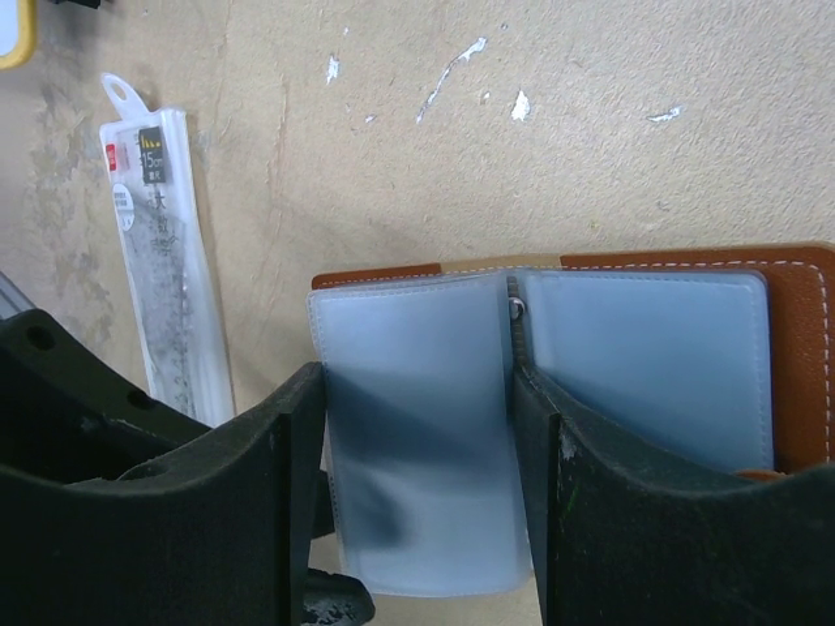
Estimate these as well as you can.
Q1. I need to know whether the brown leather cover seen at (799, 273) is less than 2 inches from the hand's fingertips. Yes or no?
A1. no

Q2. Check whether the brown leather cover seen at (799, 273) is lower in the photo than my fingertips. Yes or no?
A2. no

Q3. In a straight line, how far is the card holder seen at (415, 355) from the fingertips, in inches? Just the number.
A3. 0.5

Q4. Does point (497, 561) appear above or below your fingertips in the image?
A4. below

